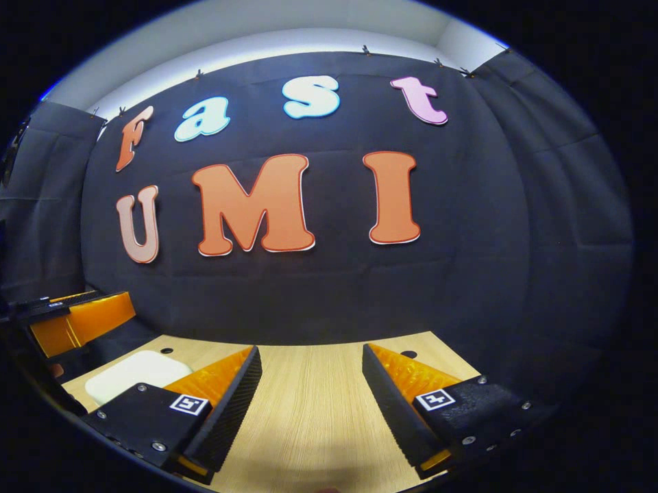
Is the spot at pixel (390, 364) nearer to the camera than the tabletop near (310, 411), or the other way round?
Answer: spot at pixel (390, 364)
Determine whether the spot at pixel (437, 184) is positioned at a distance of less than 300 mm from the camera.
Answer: no
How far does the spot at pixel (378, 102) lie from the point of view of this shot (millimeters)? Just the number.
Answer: 574
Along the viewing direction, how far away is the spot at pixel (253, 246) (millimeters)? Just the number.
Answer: 561
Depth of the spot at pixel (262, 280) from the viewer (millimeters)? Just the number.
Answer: 577
